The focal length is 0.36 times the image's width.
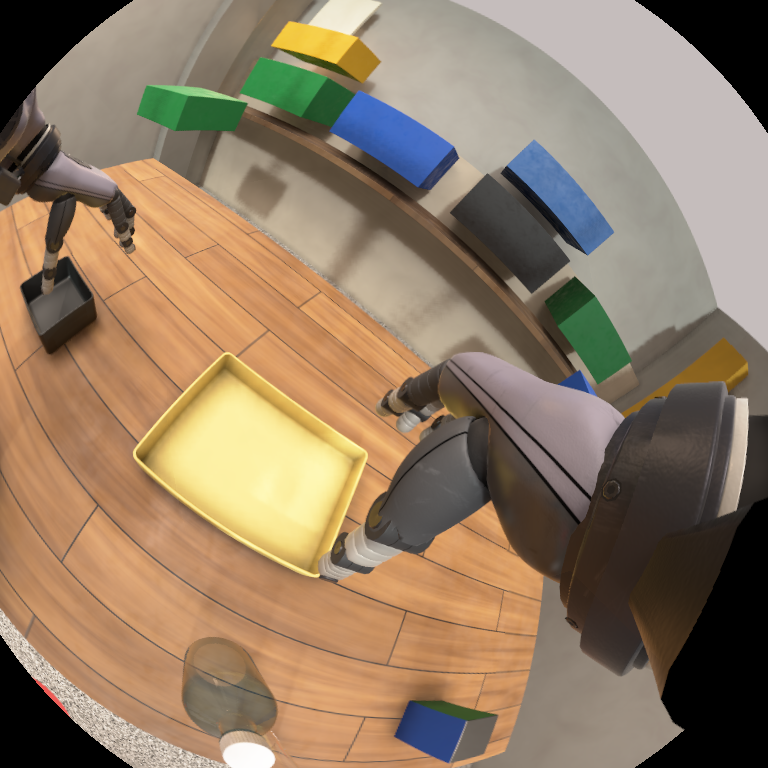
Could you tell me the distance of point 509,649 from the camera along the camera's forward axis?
1.177ft

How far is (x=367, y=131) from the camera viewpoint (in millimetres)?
1013

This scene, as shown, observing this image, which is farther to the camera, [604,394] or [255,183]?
[604,394]

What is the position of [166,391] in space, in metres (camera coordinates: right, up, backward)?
(-0.303, -0.010, -0.302)

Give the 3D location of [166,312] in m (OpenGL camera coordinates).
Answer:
(-0.364, 0.120, -0.351)

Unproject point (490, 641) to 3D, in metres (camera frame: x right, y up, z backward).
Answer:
(0.215, -0.520, -0.355)

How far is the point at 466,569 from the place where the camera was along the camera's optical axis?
0.433 m

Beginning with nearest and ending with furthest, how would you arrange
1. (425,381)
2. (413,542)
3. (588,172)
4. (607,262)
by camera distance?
(413,542)
(425,381)
(588,172)
(607,262)

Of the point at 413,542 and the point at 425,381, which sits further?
the point at 425,381

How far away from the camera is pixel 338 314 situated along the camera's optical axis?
1.998 feet

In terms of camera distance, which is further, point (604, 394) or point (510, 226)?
point (604, 394)

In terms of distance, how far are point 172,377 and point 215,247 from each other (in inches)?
13.72

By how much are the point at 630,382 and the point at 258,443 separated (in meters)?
2.764

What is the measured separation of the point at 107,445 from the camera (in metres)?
0.214

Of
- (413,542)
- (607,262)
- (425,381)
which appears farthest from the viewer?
(607,262)

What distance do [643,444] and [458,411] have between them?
70 mm

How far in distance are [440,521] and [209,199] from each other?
0.905 m

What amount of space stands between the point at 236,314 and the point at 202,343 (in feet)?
0.309

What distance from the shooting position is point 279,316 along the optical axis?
0.501m

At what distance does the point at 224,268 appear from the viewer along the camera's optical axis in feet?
1.556

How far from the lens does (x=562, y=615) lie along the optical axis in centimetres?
110.8

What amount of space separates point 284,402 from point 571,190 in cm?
153.0

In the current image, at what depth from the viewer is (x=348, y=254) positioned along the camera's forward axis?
1989 millimetres
